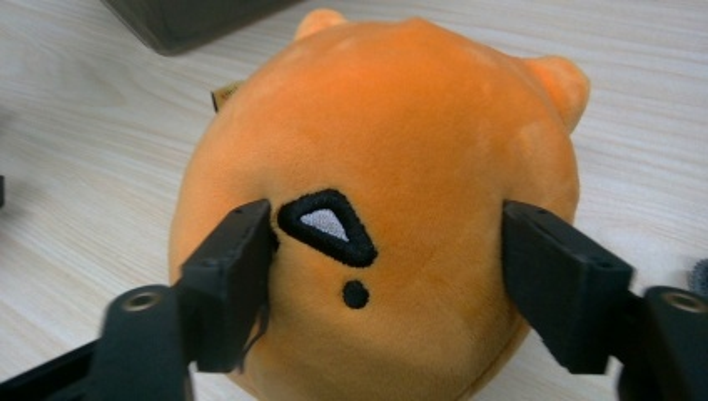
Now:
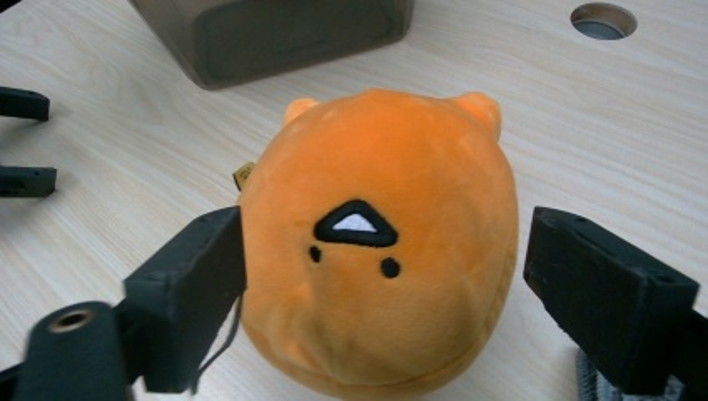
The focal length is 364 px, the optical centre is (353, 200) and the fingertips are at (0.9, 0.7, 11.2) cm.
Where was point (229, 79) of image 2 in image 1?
[195, 38]
